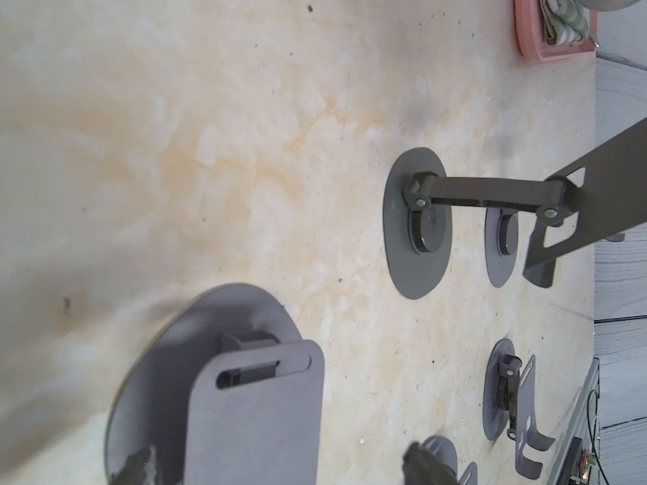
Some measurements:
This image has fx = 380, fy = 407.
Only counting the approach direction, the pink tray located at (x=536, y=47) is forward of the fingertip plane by 302 millimeters.
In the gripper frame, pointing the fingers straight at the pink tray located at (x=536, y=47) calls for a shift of 225 millimeters to the right and 80 millimeters up.
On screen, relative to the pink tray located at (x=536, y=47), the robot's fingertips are lower.
